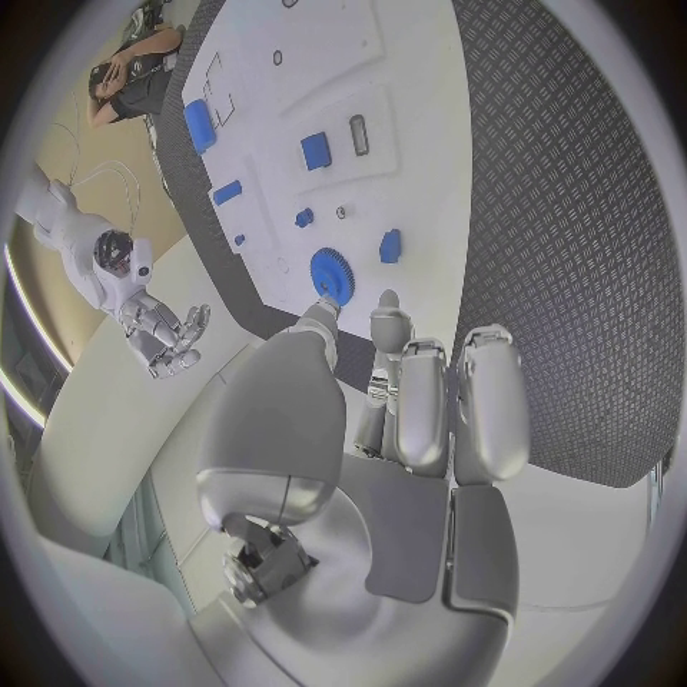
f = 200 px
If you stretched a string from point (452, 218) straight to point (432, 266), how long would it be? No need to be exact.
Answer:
0.04 m.
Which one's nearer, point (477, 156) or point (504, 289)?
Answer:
Point (477, 156).
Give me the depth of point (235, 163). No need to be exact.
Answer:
0.19 m.
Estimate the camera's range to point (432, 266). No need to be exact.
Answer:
0.15 m.
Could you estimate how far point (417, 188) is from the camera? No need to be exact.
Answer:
0.12 m.
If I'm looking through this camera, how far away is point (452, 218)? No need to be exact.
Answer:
0.12 m.
